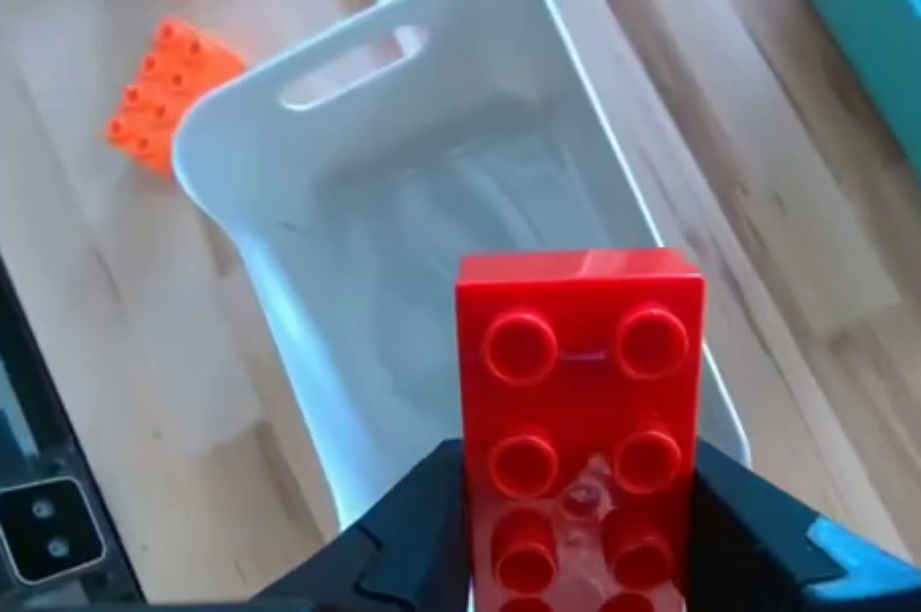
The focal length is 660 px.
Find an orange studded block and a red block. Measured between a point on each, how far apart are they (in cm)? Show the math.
Orange studded block: pixel (191, 65), depth ≈ 29.3 cm
Red block: pixel (579, 319), depth ≈ 8.4 cm
Offset across the image ≈ 19.5 cm
Depth offset = 29.3 - 8.4 = 20.9 cm
Total distance = sqrt(offset across the image^2 + depth offset^2) = sqrt(19.5^2 + 20.9^2) = 28.6 cm
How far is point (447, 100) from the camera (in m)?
0.274
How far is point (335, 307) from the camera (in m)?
0.294
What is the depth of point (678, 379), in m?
0.085
